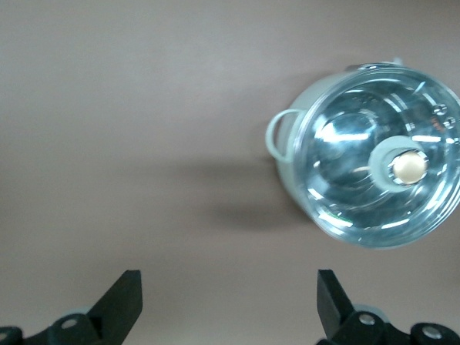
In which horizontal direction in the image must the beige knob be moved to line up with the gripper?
left
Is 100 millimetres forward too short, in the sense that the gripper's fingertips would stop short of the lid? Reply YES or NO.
YES
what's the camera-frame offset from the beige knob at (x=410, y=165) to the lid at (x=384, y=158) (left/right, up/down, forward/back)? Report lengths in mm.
left: 22 millimetres / up: 9 millimetres / forward: 16 millimetres
